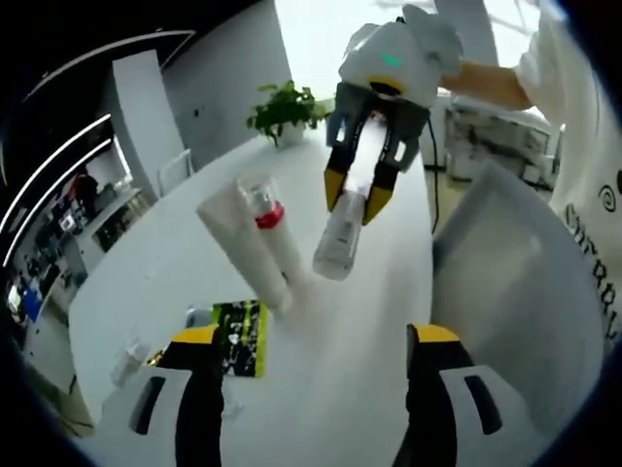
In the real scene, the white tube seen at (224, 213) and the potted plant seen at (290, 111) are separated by 86.3cm, point to point.
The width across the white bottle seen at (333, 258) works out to 2.7cm.
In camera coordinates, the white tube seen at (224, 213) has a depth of 16.7cm.
